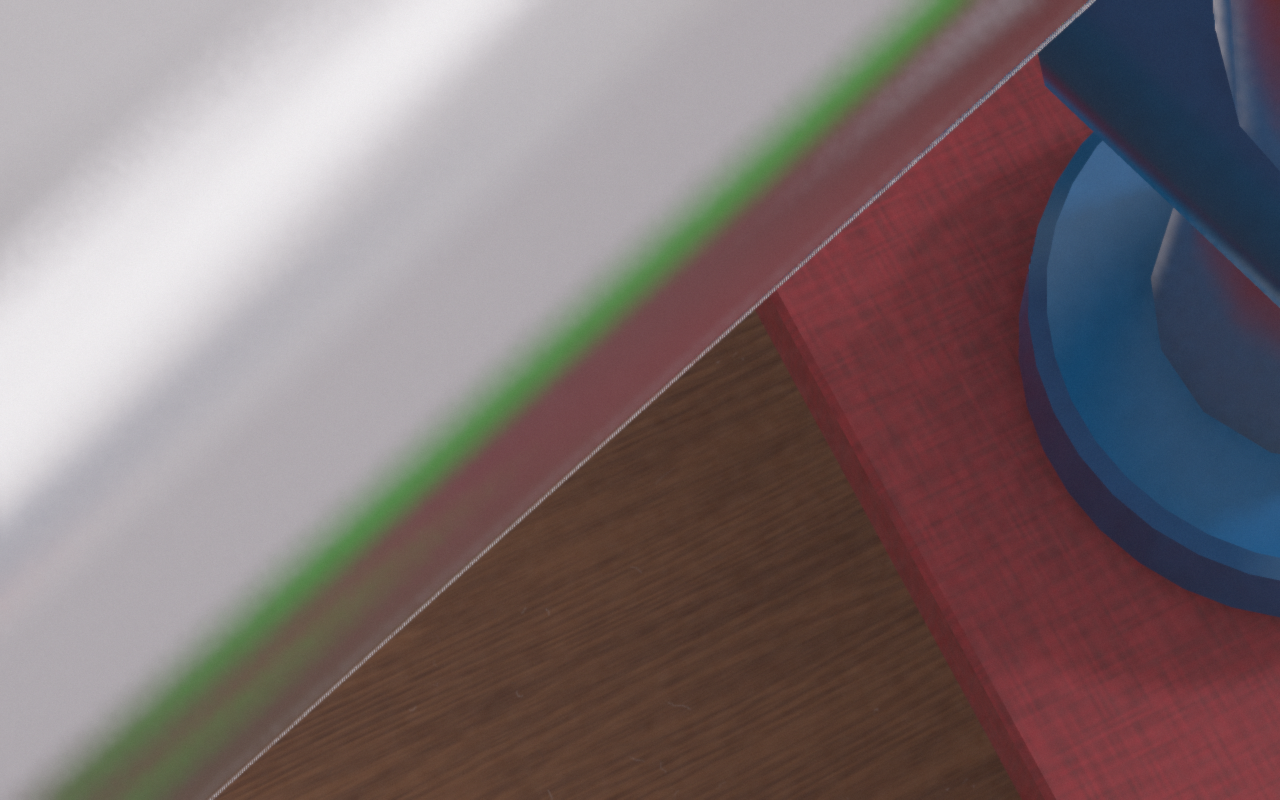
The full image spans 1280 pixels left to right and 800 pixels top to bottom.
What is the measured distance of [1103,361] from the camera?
0.752 metres

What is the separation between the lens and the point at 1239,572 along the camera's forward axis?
0.739 metres

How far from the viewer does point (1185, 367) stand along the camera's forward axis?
2.436 ft

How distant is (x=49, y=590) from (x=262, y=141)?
0.038 m

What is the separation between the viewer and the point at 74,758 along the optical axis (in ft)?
0.841

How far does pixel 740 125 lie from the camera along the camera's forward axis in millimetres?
261

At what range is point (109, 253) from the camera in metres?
0.246

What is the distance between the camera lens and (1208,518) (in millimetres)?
738

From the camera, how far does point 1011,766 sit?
77.5cm

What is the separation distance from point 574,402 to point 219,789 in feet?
0.155

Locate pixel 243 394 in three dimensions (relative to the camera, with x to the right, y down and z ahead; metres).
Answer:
(-0.031, 0.000, 0.250)

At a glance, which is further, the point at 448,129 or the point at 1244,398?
the point at 1244,398

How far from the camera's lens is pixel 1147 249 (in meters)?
0.761

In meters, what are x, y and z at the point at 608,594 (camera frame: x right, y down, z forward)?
(-0.014, 0.089, 1.476)

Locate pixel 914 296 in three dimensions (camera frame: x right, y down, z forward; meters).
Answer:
(0.067, -0.025, 0.796)

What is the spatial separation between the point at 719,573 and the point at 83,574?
1.232m

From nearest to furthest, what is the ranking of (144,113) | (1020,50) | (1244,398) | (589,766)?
1. (144,113)
2. (1020,50)
3. (1244,398)
4. (589,766)

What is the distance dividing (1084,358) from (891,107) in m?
0.487

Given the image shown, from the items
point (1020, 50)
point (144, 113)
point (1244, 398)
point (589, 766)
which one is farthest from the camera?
point (589, 766)

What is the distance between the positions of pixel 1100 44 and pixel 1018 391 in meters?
0.170

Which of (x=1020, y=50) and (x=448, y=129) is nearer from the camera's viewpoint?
(x=448, y=129)

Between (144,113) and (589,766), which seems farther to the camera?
(589,766)

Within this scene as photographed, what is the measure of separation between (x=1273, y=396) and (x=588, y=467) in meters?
0.799
